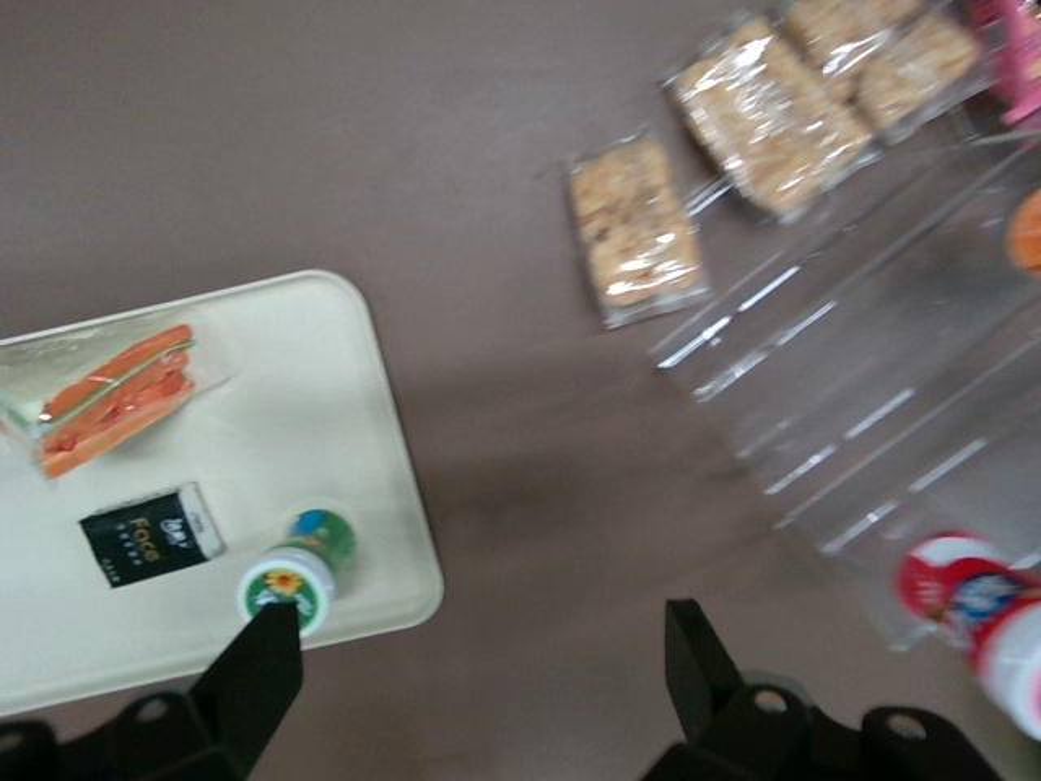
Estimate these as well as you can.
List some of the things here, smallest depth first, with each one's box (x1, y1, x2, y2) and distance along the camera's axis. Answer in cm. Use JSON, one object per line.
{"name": "red and white bottle", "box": [895, 532, 1041, 740], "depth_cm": 25.9}
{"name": "packaged sandwich", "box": [0, 311, 228, 478], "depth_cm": 34.5}
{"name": "black small box", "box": [80, 483, 223, 587], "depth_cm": 42.1}
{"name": "white tray", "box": [0, 272, 442, 714], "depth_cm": 43.5}
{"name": "clear plastic tray", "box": [656, 135, 1041, 644], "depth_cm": 44.3}

